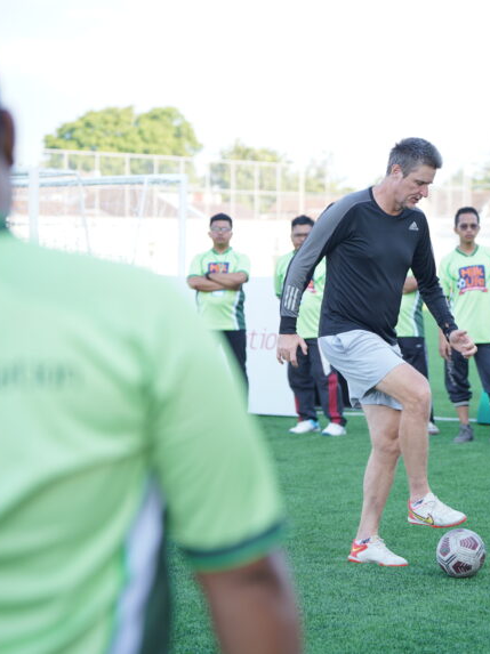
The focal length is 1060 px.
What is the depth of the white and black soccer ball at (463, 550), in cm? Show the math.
Edges: (435, 553), (486, 553)
Physical span ≈ 27.8 cm
Span in pixels = 486 - 435 = 51 px
Distance = focal length · physical span / span in pixels = 1060 · 27.8 / 51 = 577.8 cm
